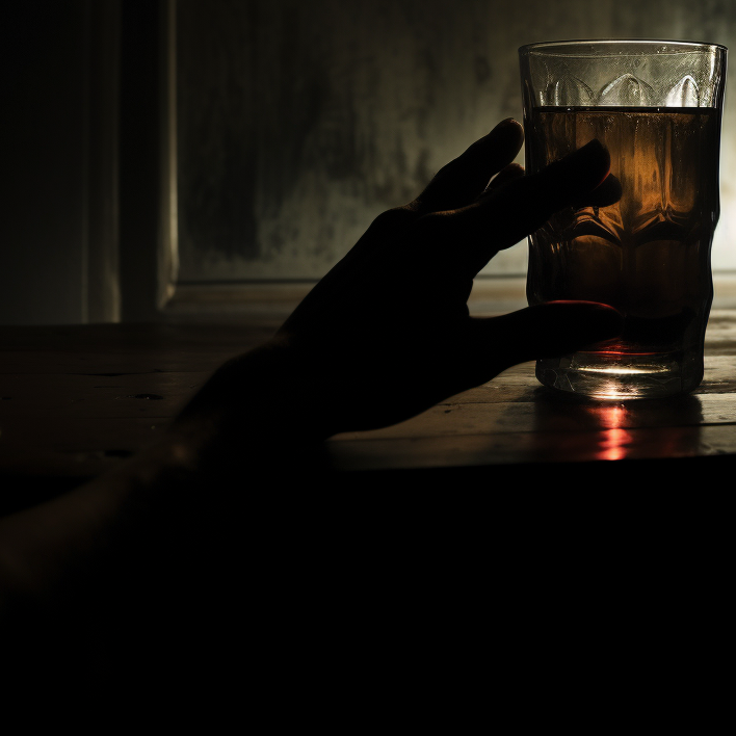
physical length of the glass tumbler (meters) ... 0.135
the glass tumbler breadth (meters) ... 0.072
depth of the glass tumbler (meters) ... 0.539
